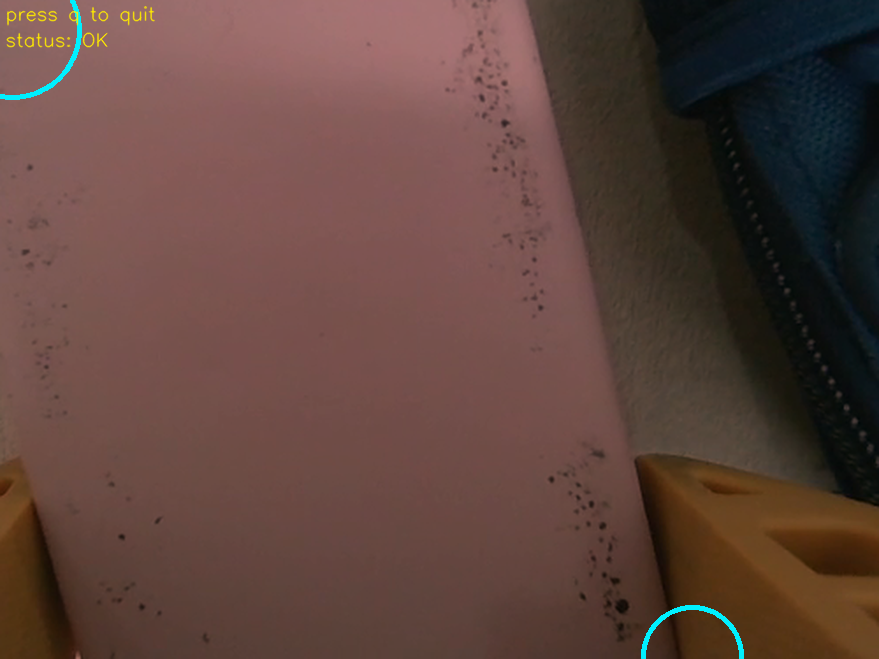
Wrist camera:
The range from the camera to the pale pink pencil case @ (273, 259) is 7cm.
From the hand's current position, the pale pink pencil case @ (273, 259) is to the left.
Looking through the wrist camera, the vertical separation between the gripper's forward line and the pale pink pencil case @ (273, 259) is 4cm up.
